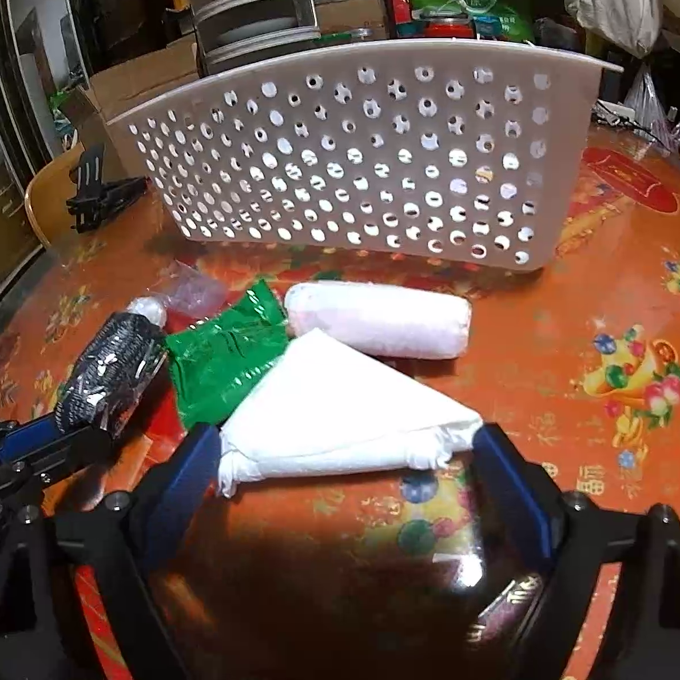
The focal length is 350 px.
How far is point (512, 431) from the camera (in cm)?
12.6
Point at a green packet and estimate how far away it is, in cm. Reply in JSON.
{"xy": [219, 360], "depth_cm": 15.4}
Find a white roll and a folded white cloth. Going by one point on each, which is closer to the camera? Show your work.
White roll: pixel (379, 326), depth ≈ 14.1 cm
Folded white cloth: pixel (345, 417), depth ≈ 11.5 cm
Compare the depths: 11.5 < 14.1
Answer: folded white cloth
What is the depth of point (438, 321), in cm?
13.6
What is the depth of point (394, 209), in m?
0.17
